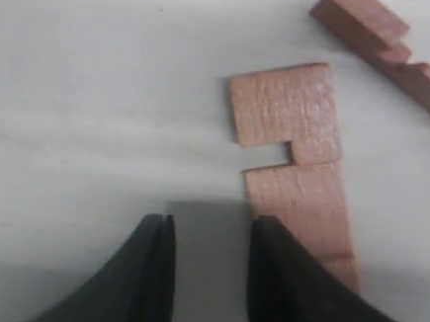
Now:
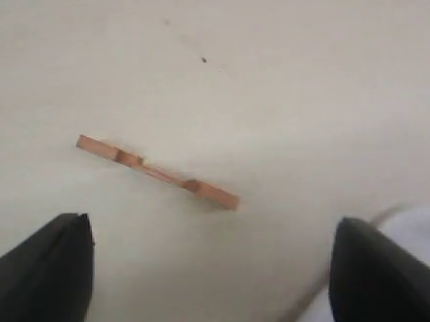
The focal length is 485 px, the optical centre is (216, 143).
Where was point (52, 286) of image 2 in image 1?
on the gripper
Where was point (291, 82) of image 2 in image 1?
out of view
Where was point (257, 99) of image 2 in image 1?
out of view
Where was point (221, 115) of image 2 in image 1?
out of view
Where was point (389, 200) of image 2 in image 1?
out of view
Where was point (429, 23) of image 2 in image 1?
out of view
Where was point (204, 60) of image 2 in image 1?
out of view
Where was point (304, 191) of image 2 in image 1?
out of view
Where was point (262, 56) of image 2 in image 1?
out of view
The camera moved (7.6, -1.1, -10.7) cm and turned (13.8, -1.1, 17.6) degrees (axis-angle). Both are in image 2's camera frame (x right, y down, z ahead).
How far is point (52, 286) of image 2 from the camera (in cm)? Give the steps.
Same point in image 1: it moves with the camera, so can't triangulate
Estimated depth ≈ 9.5 cm
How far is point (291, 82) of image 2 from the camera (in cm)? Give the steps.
Same point in image 1: out of view, so can't triangulate
Estimated depth ≈ 23.1 cm
